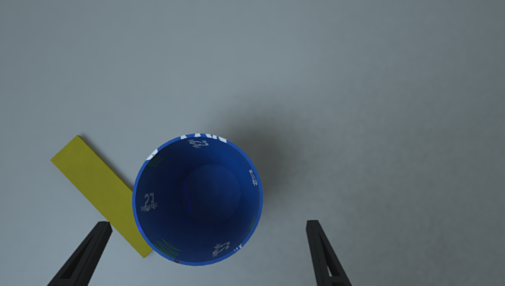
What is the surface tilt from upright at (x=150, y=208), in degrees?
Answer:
5
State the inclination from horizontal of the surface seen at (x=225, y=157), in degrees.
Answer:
75
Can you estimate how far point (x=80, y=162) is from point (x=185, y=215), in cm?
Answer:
8.2
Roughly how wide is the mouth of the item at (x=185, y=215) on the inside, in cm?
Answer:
6.2
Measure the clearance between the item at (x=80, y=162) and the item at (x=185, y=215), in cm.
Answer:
1.3
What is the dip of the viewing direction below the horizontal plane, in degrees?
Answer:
83
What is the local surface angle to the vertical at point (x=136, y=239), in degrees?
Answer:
90
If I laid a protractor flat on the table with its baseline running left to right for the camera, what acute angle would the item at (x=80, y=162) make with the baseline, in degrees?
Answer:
44
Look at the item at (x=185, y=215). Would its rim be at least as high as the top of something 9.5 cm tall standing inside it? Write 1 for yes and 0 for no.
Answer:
0
